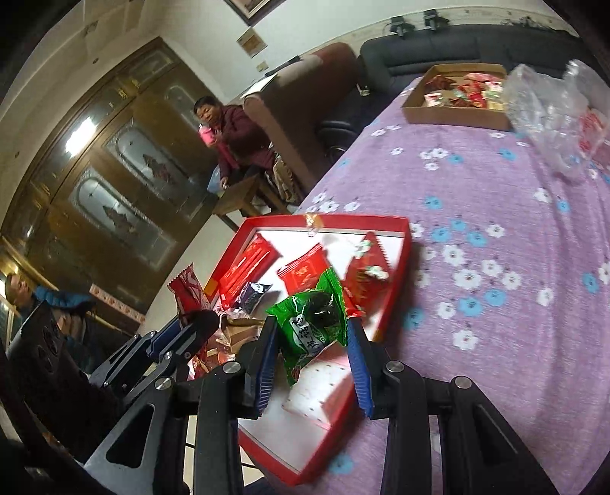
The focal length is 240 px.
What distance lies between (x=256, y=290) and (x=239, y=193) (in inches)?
50.30

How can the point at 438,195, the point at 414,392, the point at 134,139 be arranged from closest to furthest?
the point at 414,392 → the point at 438,195 → the point at 134,139

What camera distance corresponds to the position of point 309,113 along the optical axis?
3.903 ft

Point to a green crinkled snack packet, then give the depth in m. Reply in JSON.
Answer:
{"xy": [311, 324], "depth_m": 0.118}

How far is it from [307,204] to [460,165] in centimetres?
23.8

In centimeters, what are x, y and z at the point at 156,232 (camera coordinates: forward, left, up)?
(243.9, 190.3, 37.2)

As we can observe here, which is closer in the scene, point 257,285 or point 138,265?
point 257,285

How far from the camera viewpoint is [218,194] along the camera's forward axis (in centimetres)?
238.1

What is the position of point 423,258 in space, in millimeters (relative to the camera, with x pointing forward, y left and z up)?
(217, -113, 4)

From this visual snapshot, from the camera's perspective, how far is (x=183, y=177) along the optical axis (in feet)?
8.236

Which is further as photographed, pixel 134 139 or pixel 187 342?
pixel 134 139

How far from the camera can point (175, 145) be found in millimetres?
2300

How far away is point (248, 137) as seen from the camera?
141.7 centimetres

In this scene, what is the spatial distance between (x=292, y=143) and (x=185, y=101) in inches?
88.80

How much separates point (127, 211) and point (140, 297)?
1099 millimetres

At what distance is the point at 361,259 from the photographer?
193 millimetres

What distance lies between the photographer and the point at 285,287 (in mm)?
257

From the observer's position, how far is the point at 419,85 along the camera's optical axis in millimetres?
370
